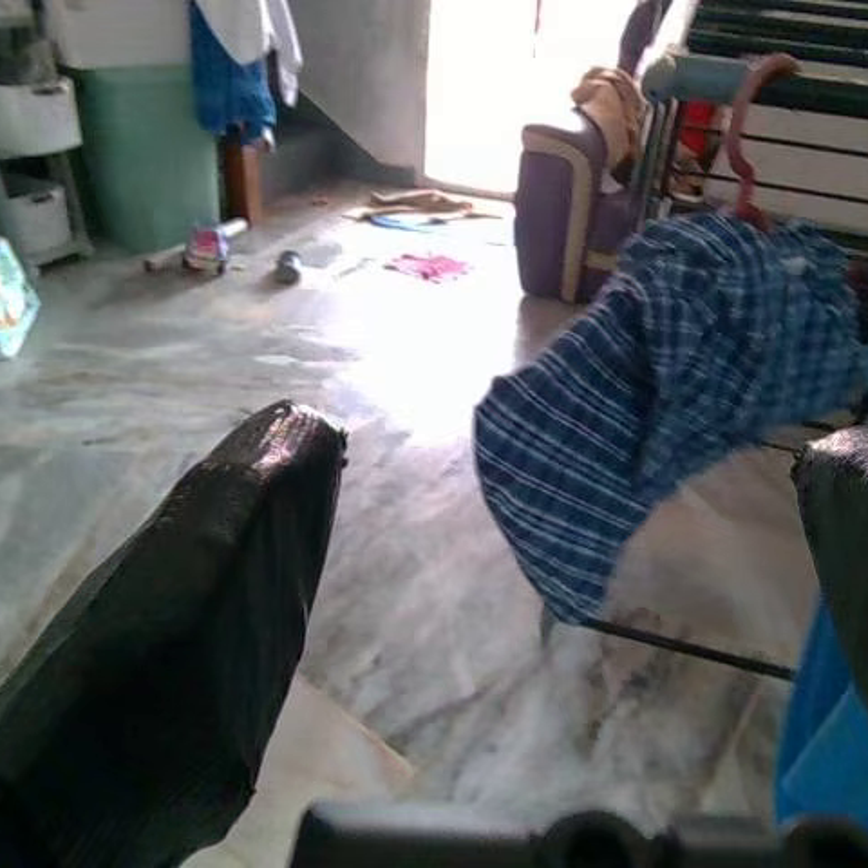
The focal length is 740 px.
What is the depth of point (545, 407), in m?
0.526
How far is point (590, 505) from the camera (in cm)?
54.5
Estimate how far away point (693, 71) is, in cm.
42.5
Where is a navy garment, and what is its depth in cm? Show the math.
Position in the image: (720, 335)
Opposite edges: (499, 524), (829, 242)
Apparent size = √((829 − 499)² + (524 − 242)²) = 434 px
True size ≈ 32.9 cm
Depth = focal length × true size / apparent size = 740 × 32.9 / 434 = 56.1 cm
